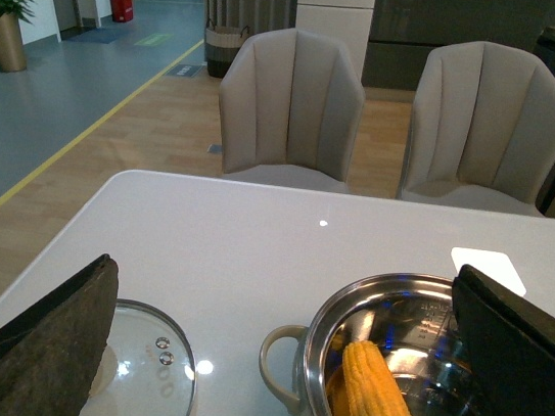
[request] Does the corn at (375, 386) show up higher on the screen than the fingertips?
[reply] no
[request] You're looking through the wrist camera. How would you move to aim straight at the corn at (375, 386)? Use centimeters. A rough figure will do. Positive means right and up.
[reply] [+10, -24]
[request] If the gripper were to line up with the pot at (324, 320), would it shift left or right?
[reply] right
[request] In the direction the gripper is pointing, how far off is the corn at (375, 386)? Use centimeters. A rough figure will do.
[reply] 13
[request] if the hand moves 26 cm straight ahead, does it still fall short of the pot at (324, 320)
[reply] no
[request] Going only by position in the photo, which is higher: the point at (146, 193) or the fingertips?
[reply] the point at (146, 193)
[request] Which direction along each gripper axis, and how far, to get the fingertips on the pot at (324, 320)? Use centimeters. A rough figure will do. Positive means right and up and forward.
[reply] [+6, -22, +18]
